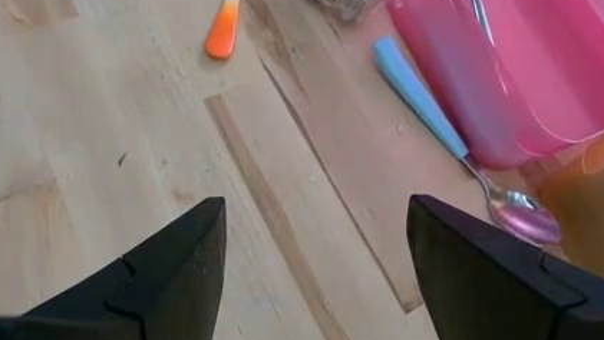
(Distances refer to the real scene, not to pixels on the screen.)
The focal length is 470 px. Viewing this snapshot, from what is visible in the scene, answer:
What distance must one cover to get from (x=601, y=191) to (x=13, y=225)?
0.292m

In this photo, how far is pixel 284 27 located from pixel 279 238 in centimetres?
13.6

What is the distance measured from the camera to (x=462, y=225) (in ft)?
0.305

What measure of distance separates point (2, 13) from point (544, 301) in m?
0.304

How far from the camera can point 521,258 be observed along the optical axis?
0.078m

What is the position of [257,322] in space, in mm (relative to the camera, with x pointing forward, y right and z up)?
(233, -22, -74)

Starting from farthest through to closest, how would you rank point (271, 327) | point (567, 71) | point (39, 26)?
1. point (567, 71)
2. point (39, 26)
3. point (271, 327)

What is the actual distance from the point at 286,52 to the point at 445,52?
0.096 meters

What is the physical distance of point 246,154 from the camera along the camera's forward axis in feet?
0.857

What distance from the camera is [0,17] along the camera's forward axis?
25.8 cm

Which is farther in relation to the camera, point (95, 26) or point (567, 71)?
point (567, 71)

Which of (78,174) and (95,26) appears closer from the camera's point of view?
(78,174)

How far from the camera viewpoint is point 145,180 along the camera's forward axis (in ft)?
0.803

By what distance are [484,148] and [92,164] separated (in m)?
0.217

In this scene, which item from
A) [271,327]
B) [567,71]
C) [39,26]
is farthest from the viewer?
[567,71]

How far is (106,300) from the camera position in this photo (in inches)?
2.43

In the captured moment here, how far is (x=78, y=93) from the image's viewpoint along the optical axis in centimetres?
25.2

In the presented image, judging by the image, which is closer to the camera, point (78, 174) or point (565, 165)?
point (78, 174)

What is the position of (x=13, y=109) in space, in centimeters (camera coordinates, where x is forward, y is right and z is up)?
(24.2, -15.5, 3.2)

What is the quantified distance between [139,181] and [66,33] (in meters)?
0.103

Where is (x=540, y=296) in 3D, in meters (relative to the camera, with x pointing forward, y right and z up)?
(0.068, 0.033, -0.018)

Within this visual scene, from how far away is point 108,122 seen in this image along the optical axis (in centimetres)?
25.1

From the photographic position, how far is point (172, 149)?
9.97 inches
